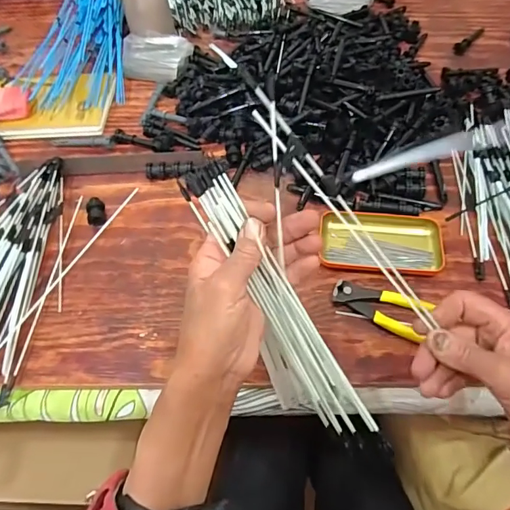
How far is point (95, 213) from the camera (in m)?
0.572
